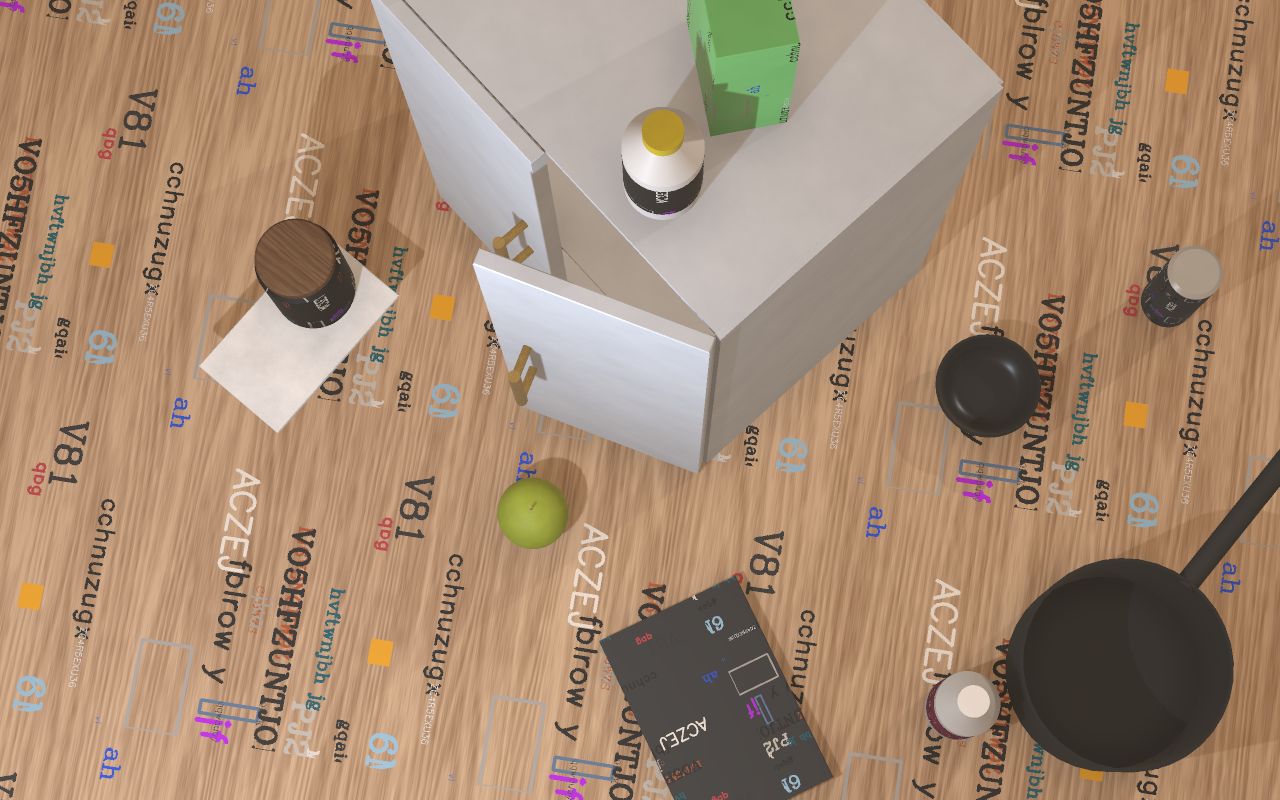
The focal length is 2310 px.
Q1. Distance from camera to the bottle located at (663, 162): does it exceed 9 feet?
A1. No

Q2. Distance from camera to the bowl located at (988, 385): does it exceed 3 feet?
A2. Yes

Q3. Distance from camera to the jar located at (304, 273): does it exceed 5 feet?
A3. Yes

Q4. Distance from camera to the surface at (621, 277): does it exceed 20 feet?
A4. No

